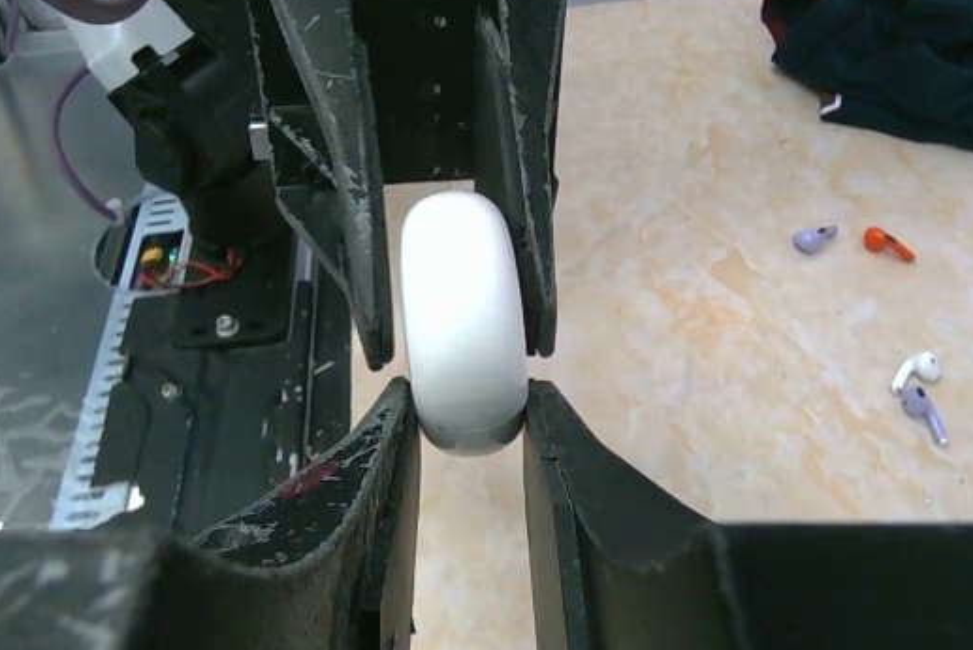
1. Which fits the blank to make this false, farther from or closer to: 'the white earbud at (921, 364) is ___ the camera than the white disc'?
closer to
2. To line the white earbud at (921, 364) up horizontally with the white disc in the image, which way should it slide, right or left?
left
3. Sideways bump of the white earbud at (921, 364) with the gripper: trailing edge is right or left, camera view?
left
4. Pulled directly away from the camera, would the white earbud at (921, 364) lead the way ahead of the white disc?
yes
